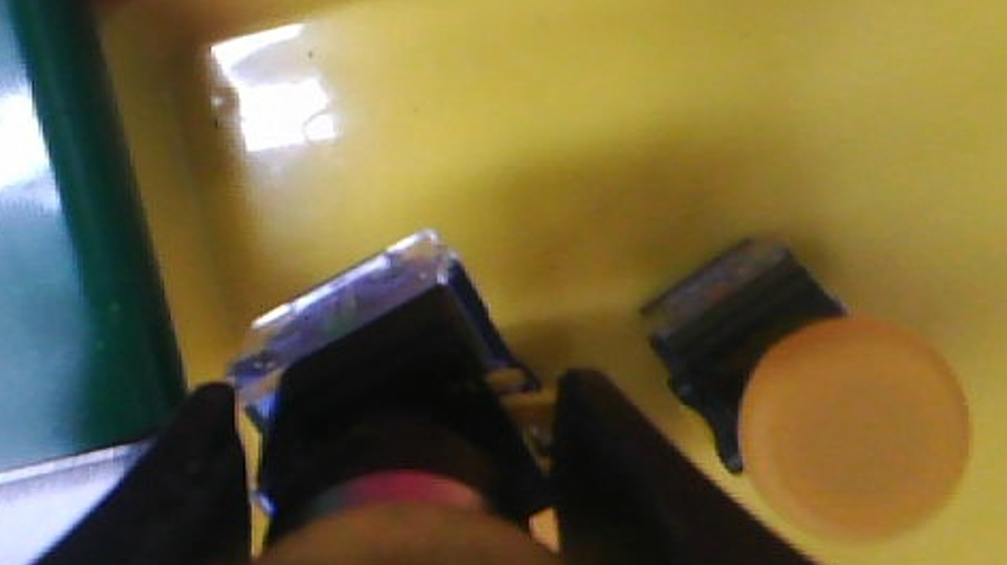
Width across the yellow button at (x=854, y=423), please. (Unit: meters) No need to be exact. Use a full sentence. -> The width across the yellow button at (x=854, y=423) works out to 0.04 meters.
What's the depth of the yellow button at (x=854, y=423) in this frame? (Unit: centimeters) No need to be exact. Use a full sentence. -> In camera coordinates, the yellow button at (x=854, y=423) has a depth of 18 centimeters.
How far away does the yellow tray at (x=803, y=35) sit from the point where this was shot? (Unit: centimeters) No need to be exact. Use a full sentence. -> Seen from the camera, the yellow tray at (x=803, y=35) lies at a depth of 25 centimeters.
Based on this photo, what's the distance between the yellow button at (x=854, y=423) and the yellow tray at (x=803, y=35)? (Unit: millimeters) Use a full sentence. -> The estimated distance from the yellow tray at (x=803, y=35) to the yellow button at (x=854, y=423) is 104 millimeters.
